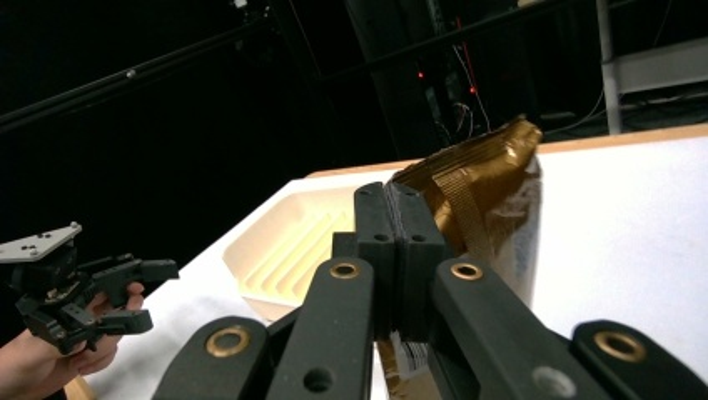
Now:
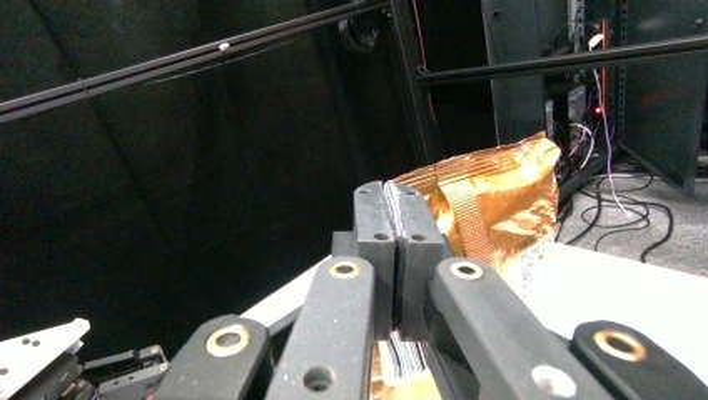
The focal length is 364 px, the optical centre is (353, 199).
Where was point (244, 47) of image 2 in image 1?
[151, 73]
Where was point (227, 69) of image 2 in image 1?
[138, 94]
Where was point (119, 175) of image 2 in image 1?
[46, 205]
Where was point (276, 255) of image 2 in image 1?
hidden
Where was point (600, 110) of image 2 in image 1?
[473, 90]
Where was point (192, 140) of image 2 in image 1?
[116, 163]
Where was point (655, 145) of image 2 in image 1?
[515, 110]
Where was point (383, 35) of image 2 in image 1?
[278, 51]
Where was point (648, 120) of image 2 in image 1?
[506, 91]
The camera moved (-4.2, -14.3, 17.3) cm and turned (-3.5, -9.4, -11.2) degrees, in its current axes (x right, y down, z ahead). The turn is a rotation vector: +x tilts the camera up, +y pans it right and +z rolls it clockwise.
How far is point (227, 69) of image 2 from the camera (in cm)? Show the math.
In image 1: (138, 94)
Lens distortion: small
Corrected for the turn = (138, 94) rotated by (3.5, 9.4, 11.2) degrees = (233, 46)
Shift in y = 46 − 69 = -23 px
Pixels from centre = 46 − 199 = -153 px
Depth = (focal length × move down − pixels from centre × move ahead) / shift = (364 × (-14.3) − (-153) × 17.3) / (-23) = (-5205.2 − (-2646.9)) / (-23) = -2558.3 / (-23) = 111.2 cm
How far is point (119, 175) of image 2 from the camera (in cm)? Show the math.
In image 1: (46, 205)
Lens distortion: small
Corrected for the turn = (46, 205) rotated by (3.5, 9.4, 11.2) degrees = (141, 135)
Shift in y = 135 − 175 = -40 px
Pixels from centre = 135 − 199 = -64 px
Depth = (focal length × move down − pixels from centre × move ahead) / shift = (364 × (-14.3) − (-64) × 17.3) / (-40) = (-5205.2 − (-1107.2)) / (-40) = -4098 / (-40) = 102.5 cm
